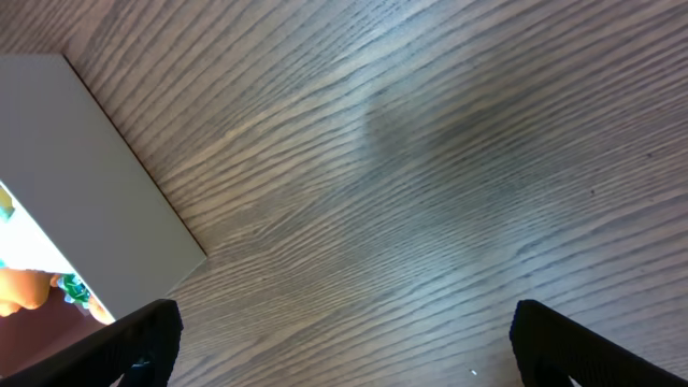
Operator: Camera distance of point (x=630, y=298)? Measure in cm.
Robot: 22.5
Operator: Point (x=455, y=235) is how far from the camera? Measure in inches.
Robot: 9.4
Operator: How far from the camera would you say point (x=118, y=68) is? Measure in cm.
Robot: 25.2
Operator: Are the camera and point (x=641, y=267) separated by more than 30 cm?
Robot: No.
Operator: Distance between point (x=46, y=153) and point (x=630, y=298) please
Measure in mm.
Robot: 385
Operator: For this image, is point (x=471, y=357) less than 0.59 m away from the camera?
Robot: Yes.
